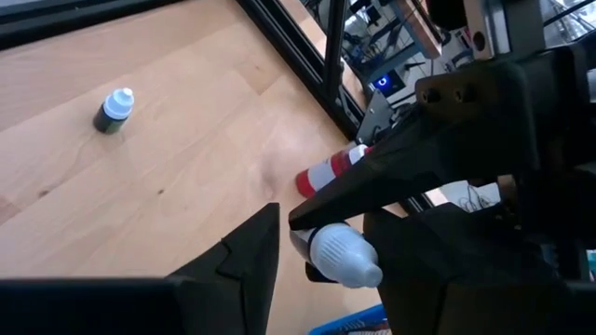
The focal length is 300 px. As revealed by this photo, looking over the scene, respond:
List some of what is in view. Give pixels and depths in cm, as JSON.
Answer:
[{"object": "red-and-white striped bottle", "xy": [325, 172], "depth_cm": 34.6}, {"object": "small bottle", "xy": [346, 256], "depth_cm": 10.1}]

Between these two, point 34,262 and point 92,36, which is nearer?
point 34,262

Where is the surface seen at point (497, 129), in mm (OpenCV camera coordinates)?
(64, -12, 96)

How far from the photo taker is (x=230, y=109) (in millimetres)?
340

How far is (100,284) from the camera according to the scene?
0.035m

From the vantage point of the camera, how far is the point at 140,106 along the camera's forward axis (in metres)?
0.266

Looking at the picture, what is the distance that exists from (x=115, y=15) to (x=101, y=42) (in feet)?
0.131

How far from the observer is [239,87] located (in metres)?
0.365

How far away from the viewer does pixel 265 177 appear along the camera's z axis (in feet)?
1.107

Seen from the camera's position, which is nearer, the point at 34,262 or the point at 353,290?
the point at 34,262

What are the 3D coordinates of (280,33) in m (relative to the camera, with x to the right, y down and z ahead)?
(-0.024, -0.199, 0.454)

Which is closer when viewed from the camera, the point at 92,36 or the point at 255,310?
the point at 255,310

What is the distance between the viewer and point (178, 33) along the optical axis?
0.331 meters

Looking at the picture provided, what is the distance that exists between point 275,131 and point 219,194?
12.4cm

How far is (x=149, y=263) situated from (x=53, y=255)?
2.28 inches

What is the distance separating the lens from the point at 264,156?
1.144 ft

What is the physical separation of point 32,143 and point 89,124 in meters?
0.039

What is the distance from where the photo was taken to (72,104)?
228 millimetres
